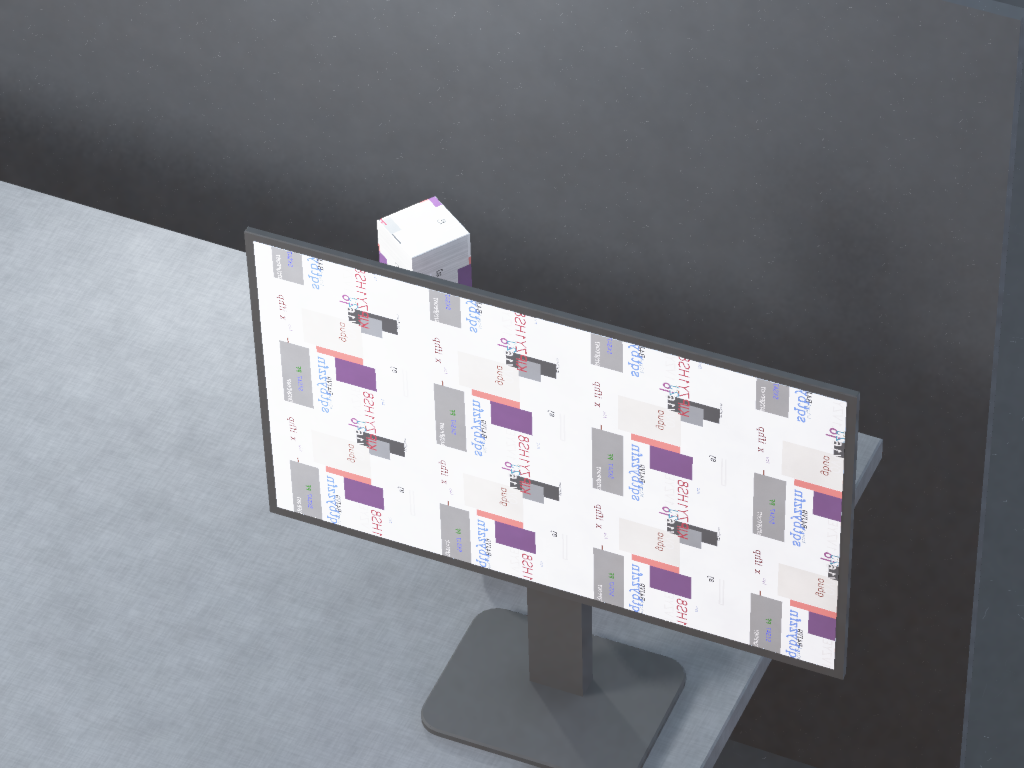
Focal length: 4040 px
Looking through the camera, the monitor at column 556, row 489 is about 3.6 m away.
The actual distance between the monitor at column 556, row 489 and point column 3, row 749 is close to 0.6 m.
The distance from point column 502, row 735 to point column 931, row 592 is 1.0 m.
